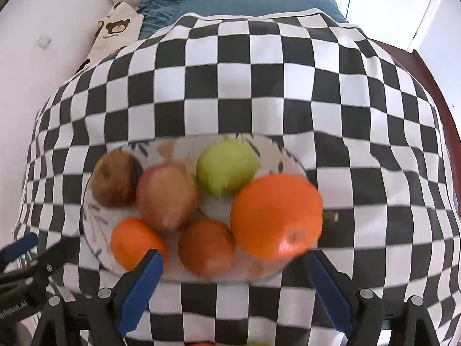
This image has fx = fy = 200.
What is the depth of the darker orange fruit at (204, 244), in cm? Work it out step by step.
Actual size ≈ 5.2 cm
Endpoints: (193, 222), (219, 274)
Size in pixels = √((219 − 193)² + (274 − 222)²) = 58 px
Depth = focal length × actual size ÷ size in pixels = 200 × 5.2 ÷ 58 = 17.9 cm
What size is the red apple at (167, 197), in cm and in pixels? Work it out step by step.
Actual size ≈ 6.1 cm
Endpoints: (155, 165), (179, 229)
Size in pixels = √((179 − 155)² + (229 − 165)²) = 68 px
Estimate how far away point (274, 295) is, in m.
0.192
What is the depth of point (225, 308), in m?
0.188
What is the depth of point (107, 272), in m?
0.197
